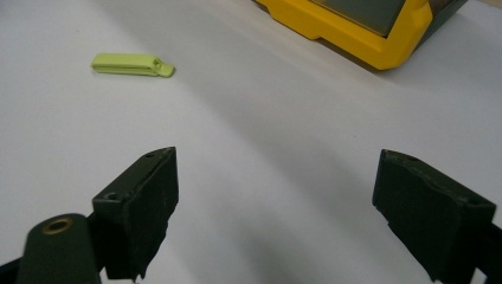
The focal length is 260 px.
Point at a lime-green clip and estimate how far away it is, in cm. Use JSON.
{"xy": [115, 63], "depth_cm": 20.3}
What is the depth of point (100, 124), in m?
0.184
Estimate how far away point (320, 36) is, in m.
0.224
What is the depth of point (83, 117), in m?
0.188
